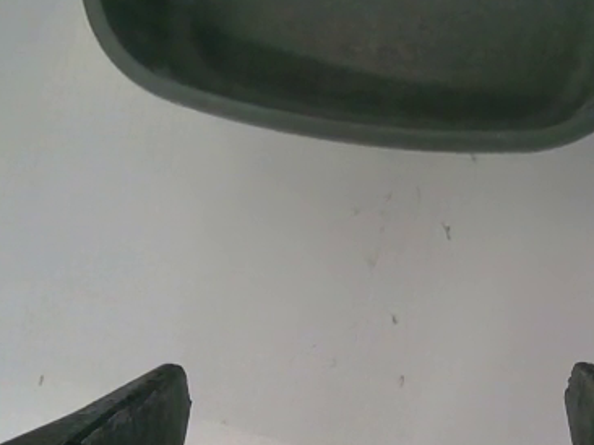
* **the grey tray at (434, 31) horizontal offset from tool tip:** right by 2.9 cm
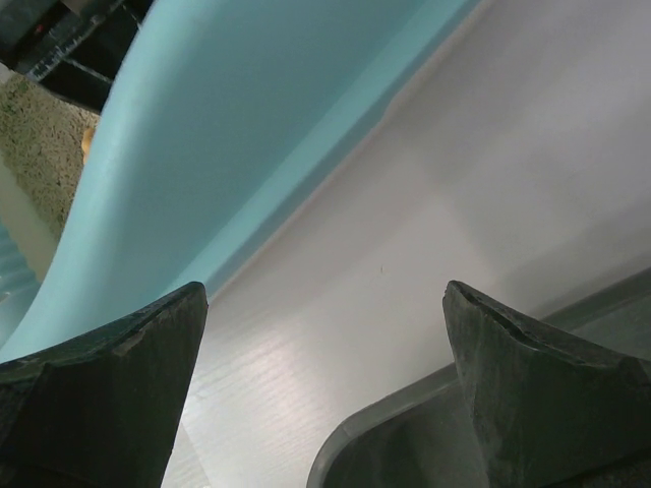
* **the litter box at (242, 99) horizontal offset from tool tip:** left by 2.7 cm
